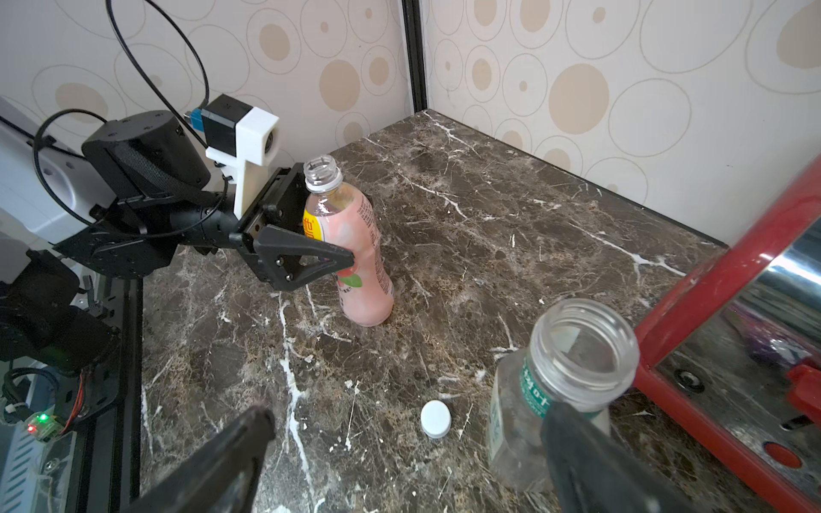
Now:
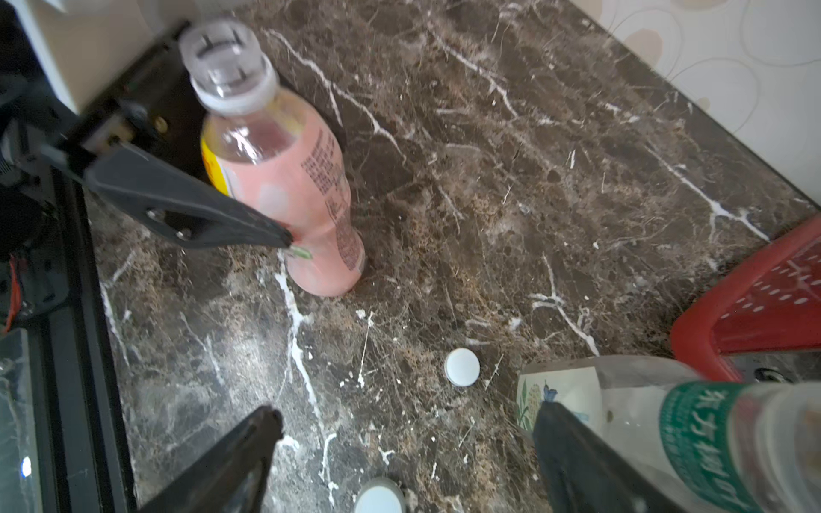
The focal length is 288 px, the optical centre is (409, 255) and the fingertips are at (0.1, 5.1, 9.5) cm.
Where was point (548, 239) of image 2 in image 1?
[501, 302]
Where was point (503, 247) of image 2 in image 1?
[465, 313]
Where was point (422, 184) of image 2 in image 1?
[397, 275]
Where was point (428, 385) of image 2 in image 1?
[407, 441]
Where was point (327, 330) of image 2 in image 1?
[320, 401]
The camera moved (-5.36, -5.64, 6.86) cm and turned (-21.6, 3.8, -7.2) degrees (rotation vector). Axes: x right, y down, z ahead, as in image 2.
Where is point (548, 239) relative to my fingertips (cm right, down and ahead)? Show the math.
Same point in image 1: (501, 302)
Lens distortion: small
With the camera's turn undone = (501, 302) rotated by (21.6, -3.8, 7.2) degrees = (481, 202)
Disparity in x = 481 - 548 = -67 px
Pixels from centre = 481 - 409 = 72 px
Depth = (focal length * move right - pixels from centre * move ahead) / disparity = (288 * (-5.36) - 72 * 6.86) / (-67) = (-1543.68 - 493.92) / (-67) = -2037.6 / (-67) = 30.4 cm
Right of the camera = (x - centre x) * depth / focal length = (548 - 409) * 30.4 / 288 = 14.7 cm
Down from the camera = (y - centre y) * depth / focal length = (239 - 255) * 30.4 / 288 = -1.7 cm
From the fingertips = (right, down, depth) - fingertips = (14.7, -1.7, 30.4) - (0.1, 5.1, 9.5) = (14.6, -6.8, 20.9) cm
Is that point where the fingertips would close? no
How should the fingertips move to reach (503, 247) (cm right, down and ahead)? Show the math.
Same point in image 1: (465, 313)
Lens distortion: small
With the camera's turn undone = (465, 313) rotated by (21.6, -3.8, 7.2) degrees = (444, 209)
Disparity in x = 444 - 503 = -59 px
Pixels from centre = 444 - 409 = 35 px
Depth = (focal length * move right - pixels from centre * move ahead) / disparity = (288 * (-5.36) - 35 * 6.86) / (-59) = (-1543.68 - 240.1) / (-59) = -1783.78 / (-59) = 30.2 cm
Right of the camera = (x - centre x) * depth / focal length = (503 - 409) * 30.2 / 288 = 9.9 cm
Down from the camera = (y - centre y) * depth / focal length = (247 - 255) * 30.2 / 288 = -0.8 cm
From the fingertips = (right, down, depth) - fingertips = (9.9, -0.8, 30.2) - (0.1, 5.1, 9.5) = (9.8, -5.9, 20.7) cm
Is that point where the fingertips would close? no
